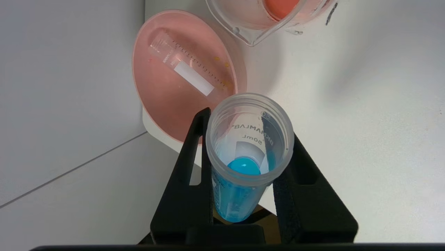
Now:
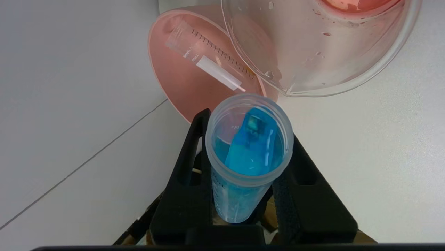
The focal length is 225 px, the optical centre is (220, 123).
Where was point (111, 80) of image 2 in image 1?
[87, 94]
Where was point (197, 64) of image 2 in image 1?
[175, 68]
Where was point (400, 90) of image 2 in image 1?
[342, 79]
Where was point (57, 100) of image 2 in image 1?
[28, 97]
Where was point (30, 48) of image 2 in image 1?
[19, 36]
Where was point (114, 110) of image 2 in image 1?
[84, 128]
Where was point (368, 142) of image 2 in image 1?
[329, 138]
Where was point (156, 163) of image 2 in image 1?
[118, 213]
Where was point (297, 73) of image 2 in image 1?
[257, 29]
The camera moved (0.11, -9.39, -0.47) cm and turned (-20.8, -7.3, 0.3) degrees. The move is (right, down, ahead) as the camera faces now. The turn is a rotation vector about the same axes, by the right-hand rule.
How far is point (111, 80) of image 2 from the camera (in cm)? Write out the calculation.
Match in image 1: (87, 94)
Lens distortion: small
With the camera's turn undone = (87, 94) rotated by (20.8, 7.3, -0.3) degrees = (110, 9)
Shift in y = 9 - 80 = -71 px
Pixels from centre = 9 - 123 = -114 px
Depth = (focal length × move down - pixels from centre × move ahead) / shift = (225 × (-9.39) - (-114) × (-0.47)) / (-71) = (-2112.75 - 53.58) / (-71) = -2166.33 / (-71) = 30.5 cm
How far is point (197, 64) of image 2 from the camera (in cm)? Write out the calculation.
Match in image 1: (175, 68)
Lens distortion: small
With the camera's turn undone = (175, 68) rotated by (20.8, 7.3, -0.3) degrees = (199, -29)
Shift in y = -29 - 64 = -93 px
Pixels from centre = -29 - 123 = -152 px
Depth = (focal length × move down - pixels from centre × move ahead) / shift = (225 × (-9.39) - (-152) × (-0.47)) / (-93) = (-2112.75 - 71.44) / (-93) = -2184.19 / (-93) = 23.5 cm
